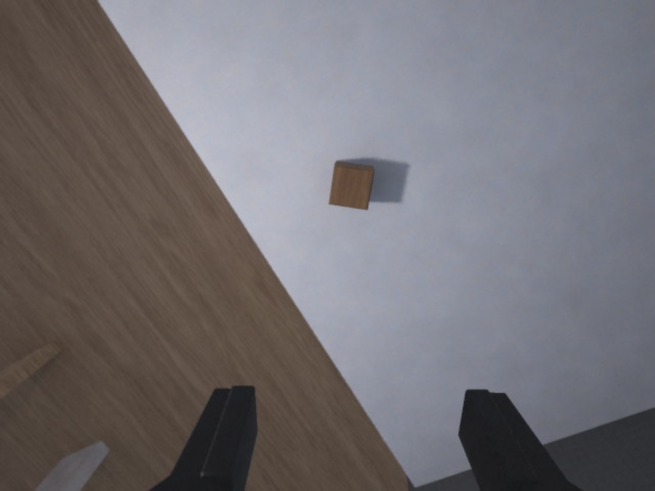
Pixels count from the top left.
Question: Based on this photo, what's the distance between the cube seen at [351, 185] and pixel [331, 97] in mm?
Answer: About 97 millimeters

Question: Based on this photo, what's the distance between pixel [299, 190] and pixel [562, 306] in mm?
Answer: About 338 millimeters

Question: Based on this photo, what's the distance between pixel [69, 483] and pixel [111, 429] in mm?
Answer: About 228 millimeters

Question: Based on this photo, what's the distance between pixel [15, 140] and pixel [232, 374] in mm?
Answer: About 1138 millimeters

